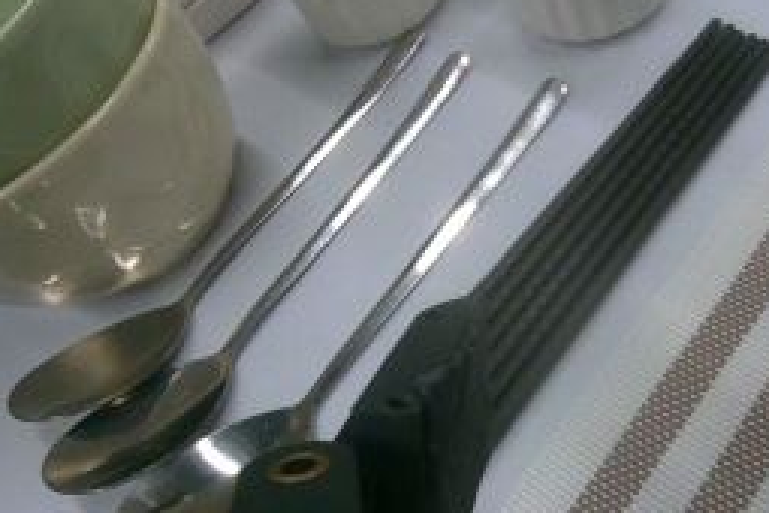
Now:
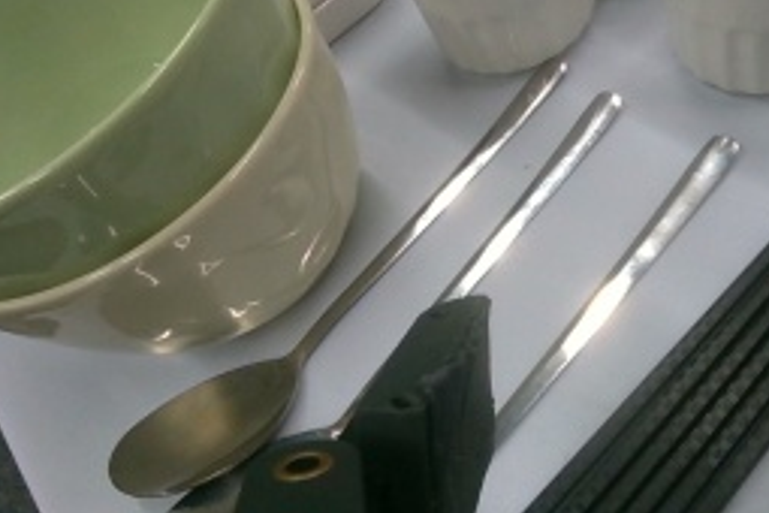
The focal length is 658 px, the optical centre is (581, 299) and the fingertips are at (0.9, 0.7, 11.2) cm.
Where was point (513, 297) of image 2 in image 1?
[374, 230]
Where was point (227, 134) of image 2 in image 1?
[85, 90]
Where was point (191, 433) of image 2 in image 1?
[88, 372]
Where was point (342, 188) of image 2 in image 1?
[215, 148]
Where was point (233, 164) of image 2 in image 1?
[91, 113]
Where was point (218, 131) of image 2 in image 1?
[74, 87]
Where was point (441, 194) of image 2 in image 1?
[316, 153]
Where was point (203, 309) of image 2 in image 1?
[87, 253]
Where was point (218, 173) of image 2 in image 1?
[77, 122]
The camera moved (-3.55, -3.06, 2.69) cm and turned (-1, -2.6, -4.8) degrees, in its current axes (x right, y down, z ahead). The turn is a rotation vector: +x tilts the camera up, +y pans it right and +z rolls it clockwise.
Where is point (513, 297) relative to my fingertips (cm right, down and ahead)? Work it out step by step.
In image 1: (374, 230)
Lens distortion: small
Corrected for the turn = (374, 230) rotated by (1, 2.6, 4.8) degrees = (413, 204)
Parallax in x = 413 - 513 = -100 px
Pixels from centre = 413 - 581 = -168 px
Depth = (focal length · move right - pixels from centre · move ahead) / parallax = (658 · (-3.55) - (-168) · 2.69) / (-100) = (-2335.9 - (-451.92)) / (-100) = -1883.98 / (-100) = 18.8 cm
Right of the camera = (x - centre x) · depth / focal length = (513 - 581) · 18.8 / 658 = -1.9 cm
Down from the camera = (y - centre y) · depth / focal length = (297 - 299) · 18.8 / 658 = -0.1 cm
Offset = (right, down, depth) - fingertips = (-1.9, -0.1, 18.8) - (0.9, 0.7, 11.2) = (-2.8, -0.8, 7.6) cm
If I closed now, would that point be between the fingertips? no
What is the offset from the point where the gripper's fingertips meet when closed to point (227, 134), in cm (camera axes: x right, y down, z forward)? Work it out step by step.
In image 1: (85, 90)
Lens distortion: small
Corrected for the turn = (85, 90) rotated by (1, 2.6, 4.8) degrees = (146, 46)
Parallax in y = 46 - 134 = -88 px
Pixels from centre = 46 - 299 = -253 px
Depth = (focal length · move down - pixels from centre · move ahead) / parallax = (658 · (-3.06) - (-253) · 2.69) / (-88) = (-2013.48 - (-680.57)) / (-88) = -1332.91 / (-88) = 15.1 cm
Right of the camera = (x - centre x) · depth / focal length = (227 - 581) · 15.1 / 658 = -8.1 cm
Down from the camera = (y - centre y) · depth / focal length = (134 - 299) · 15.1 / 658 = -3.8 cm
Offset = (right, down, depth) - fingertips = (-8.1, -3.8, 15.1) - (0.9, 0.7, 11.2) = (-9.0, -4.5, 3.9) cm
If I closed now, would that point be between the fingertips? no
